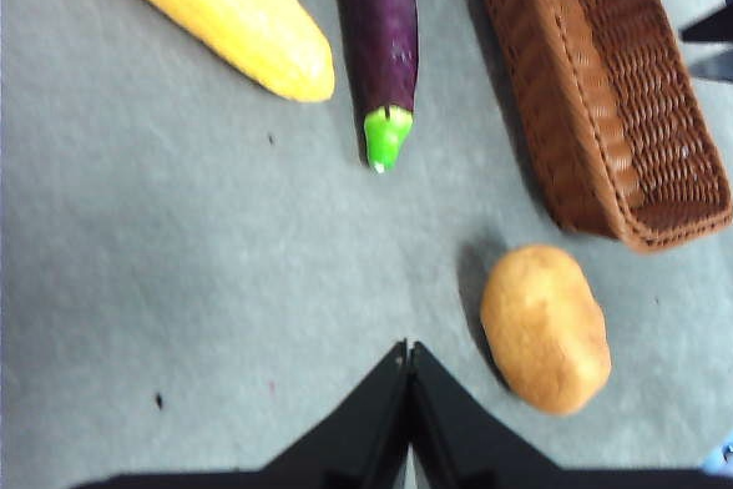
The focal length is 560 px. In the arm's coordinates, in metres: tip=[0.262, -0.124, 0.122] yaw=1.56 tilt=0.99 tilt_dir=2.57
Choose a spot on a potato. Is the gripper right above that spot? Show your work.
Potato: pixel (545, 329)
Going straight down, the gripper lands at: (225, 414)
Error right in the picture ≈ 0.139 m
Error up in the picture ≈ 0.046 m
Picture right, in the arm's axes = (cos(yaw), sin(yaw)) = (cos(1.56), sin(1.56)) = (0.011, 1.000)
Picture up, in the arm's axes = (-sin(yaw), cos(yaw)) = (-1.000, 0.011)
Move = error right × picture right + error up × picture up = 0.139 × (0.011, 1.000) + 0.046 × (-1.000, 0.011) = (-0.044, 0.140) m
Goal = tip + move = (0.262, -0.124) + (-0.044, 0.140) = (0.218, 0.016) m
Length of the move = √((-0.044)² + 0.140²) = 0.147 m
Lined up (within 0.02 m)? 0.147 ≥ 0.02, so no
